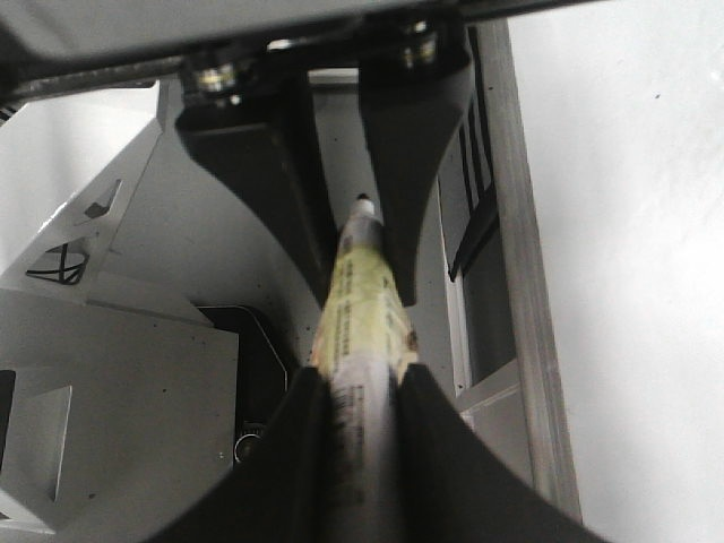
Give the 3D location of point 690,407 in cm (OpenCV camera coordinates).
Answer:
(12.6, 5.8, 21.7)

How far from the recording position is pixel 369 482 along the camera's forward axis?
8.5cm

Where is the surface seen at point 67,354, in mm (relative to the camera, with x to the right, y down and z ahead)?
(-286, 90, 534)

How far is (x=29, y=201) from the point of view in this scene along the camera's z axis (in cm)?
46.6

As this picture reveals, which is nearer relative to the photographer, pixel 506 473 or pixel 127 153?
pixel 506 473

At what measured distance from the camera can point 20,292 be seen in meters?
0.502

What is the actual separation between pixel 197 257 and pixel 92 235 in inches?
26.21

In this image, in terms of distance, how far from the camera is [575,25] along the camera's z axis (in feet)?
0.965

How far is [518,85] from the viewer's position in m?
0.315

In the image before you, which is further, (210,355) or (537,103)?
(210,355)

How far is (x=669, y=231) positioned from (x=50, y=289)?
0.516 m

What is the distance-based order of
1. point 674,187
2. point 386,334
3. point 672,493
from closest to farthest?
point 386,334 < point 672,493 < point 674,187

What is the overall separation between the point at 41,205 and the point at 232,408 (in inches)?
18.43

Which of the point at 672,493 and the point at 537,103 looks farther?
the point at 537,103

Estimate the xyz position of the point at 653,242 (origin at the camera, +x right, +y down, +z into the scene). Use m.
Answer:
(0.124, -0.007, 0.241)

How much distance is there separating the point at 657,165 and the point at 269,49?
0.667 ft

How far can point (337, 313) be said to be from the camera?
0.123 m

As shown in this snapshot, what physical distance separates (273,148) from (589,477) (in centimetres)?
20.6

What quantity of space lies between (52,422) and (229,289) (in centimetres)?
65.6

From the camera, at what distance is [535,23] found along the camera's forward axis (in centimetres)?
31.4

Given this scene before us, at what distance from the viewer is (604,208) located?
0.261 meters

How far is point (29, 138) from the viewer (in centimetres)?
47.2

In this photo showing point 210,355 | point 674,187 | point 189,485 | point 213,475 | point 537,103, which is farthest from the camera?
point 210,355
